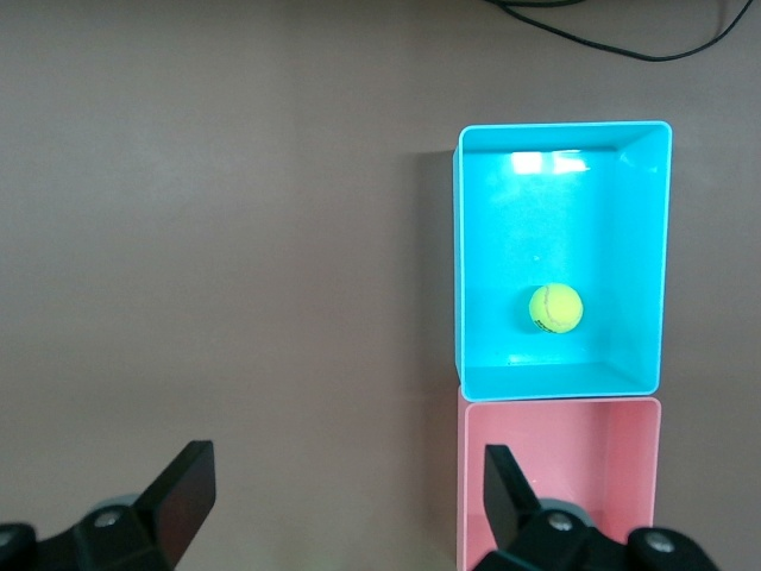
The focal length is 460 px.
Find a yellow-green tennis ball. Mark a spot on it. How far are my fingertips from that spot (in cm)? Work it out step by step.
Where the fingertips would meet: at (353, 455), depth ≈ 16.4 cm
Yellow-green tennis ball: at (555, 308), depth ≈ 59.2 cm
Forward = object depth - fingertip depth = 59.2 - 16.4 = 42.8 cm
Right of the fingertips ≈ 23.3 cm
Down from the fingertips ≈ -3.2 cm
Straight-line distance = √(forward² + right² + down²) = √(42.8² + 23.3² + (-3.2)²) = 48.8 cm
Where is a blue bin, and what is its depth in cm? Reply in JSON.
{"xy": [561, 202], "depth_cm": 63.4}
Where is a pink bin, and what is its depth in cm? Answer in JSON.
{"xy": [585, 452], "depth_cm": 67.9}
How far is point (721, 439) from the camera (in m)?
0.681
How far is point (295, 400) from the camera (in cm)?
66.3
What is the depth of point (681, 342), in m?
0.661
